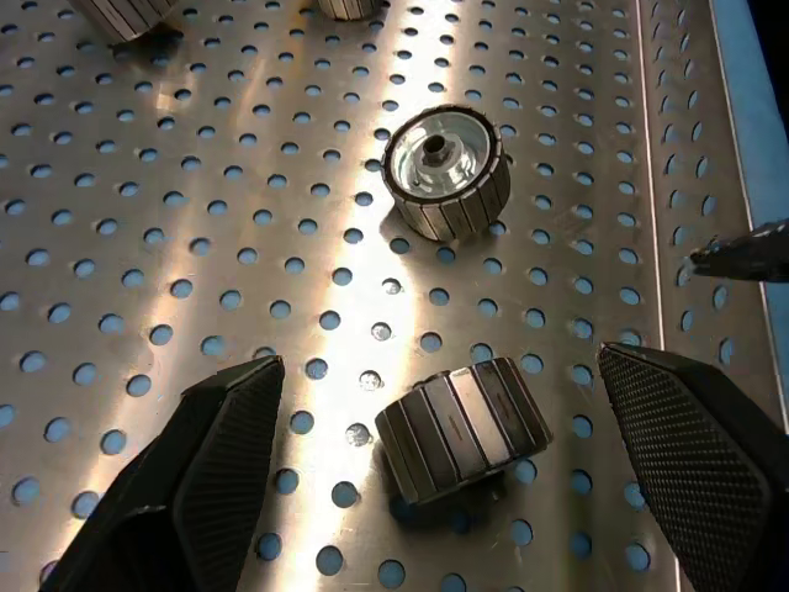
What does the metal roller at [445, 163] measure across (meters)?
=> 0.035 m.
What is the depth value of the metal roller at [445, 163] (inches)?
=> 5.7 in.
